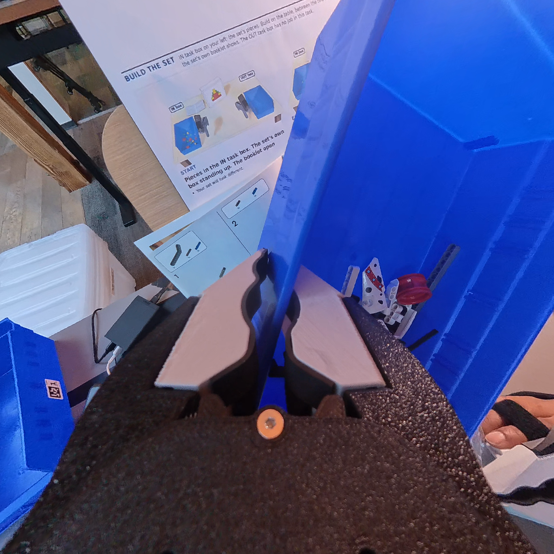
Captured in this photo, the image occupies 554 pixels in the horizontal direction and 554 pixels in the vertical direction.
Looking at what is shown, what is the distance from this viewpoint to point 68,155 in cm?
192.1

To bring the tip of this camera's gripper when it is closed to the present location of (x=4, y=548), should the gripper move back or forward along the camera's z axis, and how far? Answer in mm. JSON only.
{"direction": "back", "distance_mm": 113}

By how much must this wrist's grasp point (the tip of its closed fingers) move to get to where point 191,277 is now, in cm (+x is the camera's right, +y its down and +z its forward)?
(-10.3, 1.5, 12.7)

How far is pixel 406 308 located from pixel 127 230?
191.5 centimetres

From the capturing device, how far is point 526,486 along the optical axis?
202 millimetres

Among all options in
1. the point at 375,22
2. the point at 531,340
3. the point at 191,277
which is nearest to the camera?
the point at 375,22

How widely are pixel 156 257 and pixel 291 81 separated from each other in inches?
9.22

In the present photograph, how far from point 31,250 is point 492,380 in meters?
1.548

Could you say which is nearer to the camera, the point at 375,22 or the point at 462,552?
the point at 462,552

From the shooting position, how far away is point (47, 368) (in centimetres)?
44.2

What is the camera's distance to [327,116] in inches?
3.72

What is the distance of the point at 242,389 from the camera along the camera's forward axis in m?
0.071

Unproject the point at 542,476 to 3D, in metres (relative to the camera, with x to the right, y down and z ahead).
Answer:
(0.227, 0.171, 0.199)

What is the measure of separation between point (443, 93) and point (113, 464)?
10.41 inches

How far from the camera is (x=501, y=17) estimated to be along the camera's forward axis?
124 mm

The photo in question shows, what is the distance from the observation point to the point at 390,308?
0.775 ft

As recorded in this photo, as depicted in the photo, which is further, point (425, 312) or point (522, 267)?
point (425, 312)

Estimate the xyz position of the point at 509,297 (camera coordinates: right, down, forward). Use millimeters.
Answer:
(190, 17, 190)

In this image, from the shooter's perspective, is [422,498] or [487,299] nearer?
[422,498]

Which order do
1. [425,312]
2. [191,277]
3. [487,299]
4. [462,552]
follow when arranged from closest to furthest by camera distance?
1. [462,552]
2. [487,299]
3. [425,312]
4. [191,277]

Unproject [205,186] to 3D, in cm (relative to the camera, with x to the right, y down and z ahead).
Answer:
(-7.5, -9.5, 24.3)

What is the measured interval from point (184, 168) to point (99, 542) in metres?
0.251

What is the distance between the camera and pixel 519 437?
0.738 ft

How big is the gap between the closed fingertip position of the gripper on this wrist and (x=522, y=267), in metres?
0.198

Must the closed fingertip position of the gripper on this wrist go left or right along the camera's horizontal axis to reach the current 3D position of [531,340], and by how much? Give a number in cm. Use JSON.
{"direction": "right", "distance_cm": 19.3}

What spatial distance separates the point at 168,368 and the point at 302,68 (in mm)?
295

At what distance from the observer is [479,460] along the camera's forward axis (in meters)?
0.235
